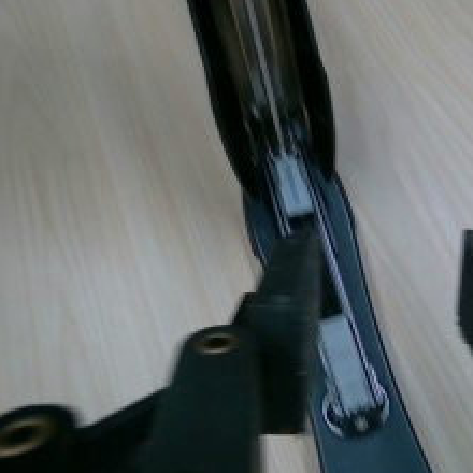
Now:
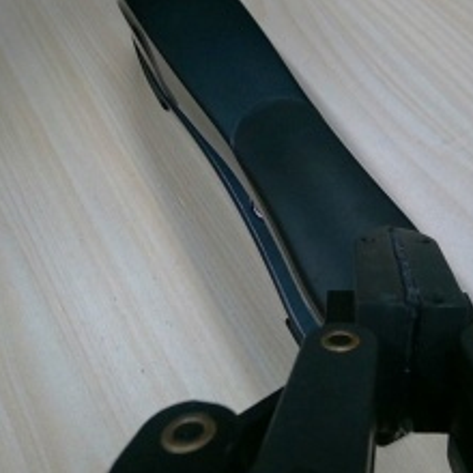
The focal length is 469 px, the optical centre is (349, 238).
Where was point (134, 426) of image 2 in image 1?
out of view
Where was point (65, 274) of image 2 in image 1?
hidden
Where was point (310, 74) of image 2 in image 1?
[405, 237]
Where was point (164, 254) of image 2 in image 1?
hidden
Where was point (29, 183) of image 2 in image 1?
[112, 314]
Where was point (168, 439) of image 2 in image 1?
on the gripper
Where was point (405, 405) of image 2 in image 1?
on the gripper
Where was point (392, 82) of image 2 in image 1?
out of view
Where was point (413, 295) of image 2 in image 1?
on the gripper
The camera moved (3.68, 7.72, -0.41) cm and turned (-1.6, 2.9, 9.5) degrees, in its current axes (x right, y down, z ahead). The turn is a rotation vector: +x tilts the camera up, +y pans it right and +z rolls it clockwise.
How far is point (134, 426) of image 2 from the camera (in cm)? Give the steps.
Same point in image 1: out of view, so can't triangulate
Depth by eye ≈ 18.5 cm
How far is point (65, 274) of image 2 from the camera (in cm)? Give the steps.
Same point in image 1: hidden, so can't triangulate
Depth by eye ≈ 20.9 cm
